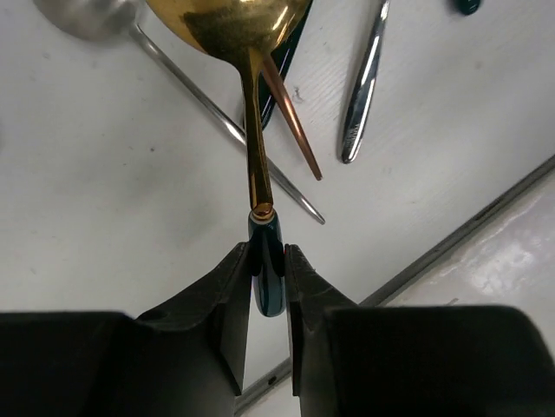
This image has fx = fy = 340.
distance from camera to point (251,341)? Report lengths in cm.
around 29.6 cm

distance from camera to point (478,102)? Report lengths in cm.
around 23.1 cm

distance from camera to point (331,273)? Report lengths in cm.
around 27.9 cm

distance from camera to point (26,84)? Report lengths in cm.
around 16.2 cm

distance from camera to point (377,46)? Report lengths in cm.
around 19.1 cm

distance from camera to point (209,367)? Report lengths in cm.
around 6.1 cm

